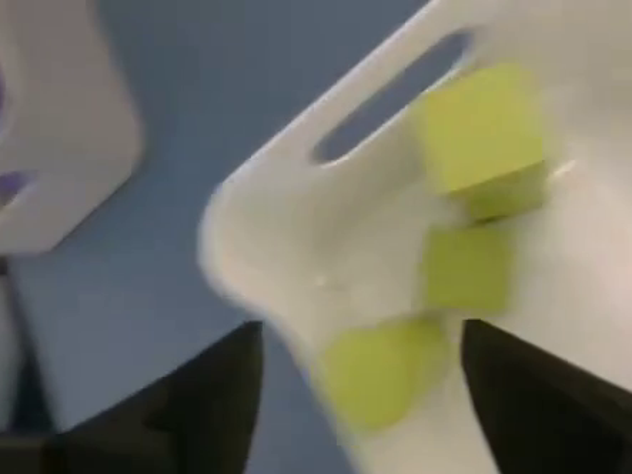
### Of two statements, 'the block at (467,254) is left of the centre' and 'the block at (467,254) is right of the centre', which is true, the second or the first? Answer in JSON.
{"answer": "the second"}

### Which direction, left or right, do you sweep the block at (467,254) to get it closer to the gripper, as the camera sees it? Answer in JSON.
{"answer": "left"}

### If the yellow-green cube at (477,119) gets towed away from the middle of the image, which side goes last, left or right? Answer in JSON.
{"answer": "left"}

